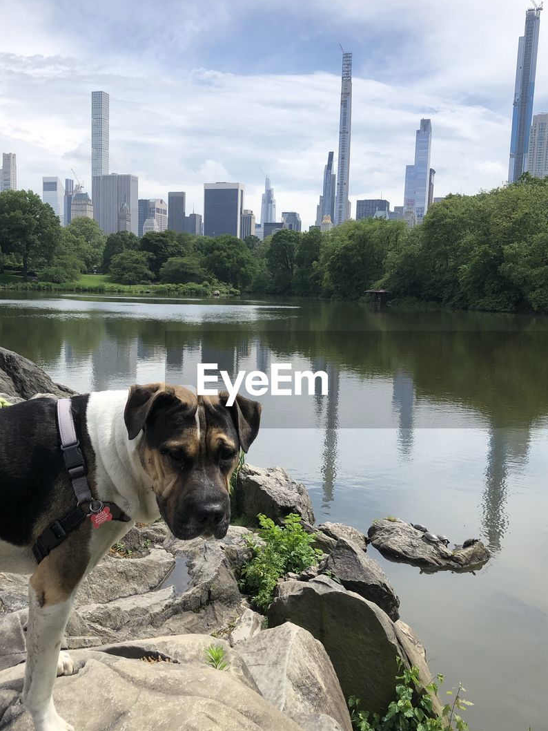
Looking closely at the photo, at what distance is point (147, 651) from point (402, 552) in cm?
608

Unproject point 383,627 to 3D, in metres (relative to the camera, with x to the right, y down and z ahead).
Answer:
(0.95, 2.27, 5.73)

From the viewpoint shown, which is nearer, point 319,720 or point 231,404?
point 231,404

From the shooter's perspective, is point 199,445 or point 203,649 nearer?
point 199,445

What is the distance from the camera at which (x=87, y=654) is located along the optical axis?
4.04 meters

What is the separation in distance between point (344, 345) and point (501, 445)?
1968 cm

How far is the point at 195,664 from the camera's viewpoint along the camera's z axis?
414 cm

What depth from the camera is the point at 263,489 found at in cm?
974

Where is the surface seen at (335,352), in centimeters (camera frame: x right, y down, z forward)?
(294, -60, 3185)

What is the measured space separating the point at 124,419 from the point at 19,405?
1.99 ft

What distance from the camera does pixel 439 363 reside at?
94.4 feet

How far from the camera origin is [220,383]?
70.3 ft

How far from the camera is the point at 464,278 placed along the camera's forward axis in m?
70.8

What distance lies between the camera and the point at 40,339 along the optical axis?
102 ft

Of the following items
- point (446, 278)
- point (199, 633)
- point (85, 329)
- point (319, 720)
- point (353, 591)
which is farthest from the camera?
point (446, 278)

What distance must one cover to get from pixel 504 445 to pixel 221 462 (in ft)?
44.1

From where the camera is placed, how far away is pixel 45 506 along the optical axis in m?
3.29

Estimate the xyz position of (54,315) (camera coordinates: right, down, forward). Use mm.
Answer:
(-15767, -3575, 47578)

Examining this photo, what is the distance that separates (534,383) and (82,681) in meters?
23.0

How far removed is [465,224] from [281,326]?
40.4 m

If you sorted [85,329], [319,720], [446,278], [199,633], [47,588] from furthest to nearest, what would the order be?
[446,278] → [85,329] → [199,633] → [319,720] → [47,588]

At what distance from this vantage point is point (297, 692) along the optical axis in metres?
4.49

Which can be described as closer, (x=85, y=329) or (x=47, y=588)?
(x=47, y=588)
